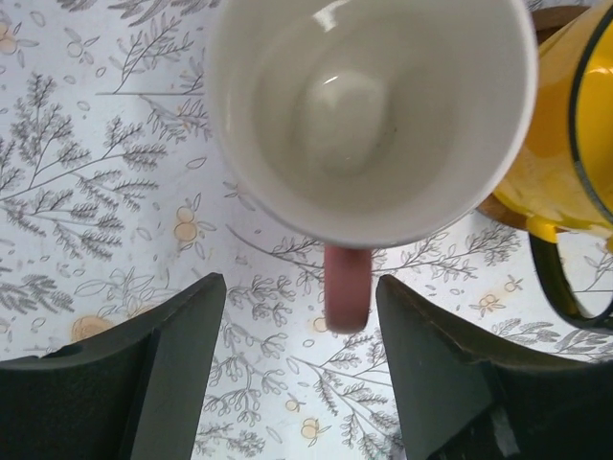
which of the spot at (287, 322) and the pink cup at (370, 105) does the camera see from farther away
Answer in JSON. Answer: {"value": "spot at (287, 322)"}
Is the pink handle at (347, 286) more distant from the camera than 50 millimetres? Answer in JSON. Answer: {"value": true}
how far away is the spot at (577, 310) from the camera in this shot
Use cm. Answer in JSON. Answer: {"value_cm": 14.0}
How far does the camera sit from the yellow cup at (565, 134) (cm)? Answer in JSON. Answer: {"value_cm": 10.7}
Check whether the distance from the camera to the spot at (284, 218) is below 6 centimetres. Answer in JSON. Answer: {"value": false}
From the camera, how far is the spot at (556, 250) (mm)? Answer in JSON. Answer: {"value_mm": 168}
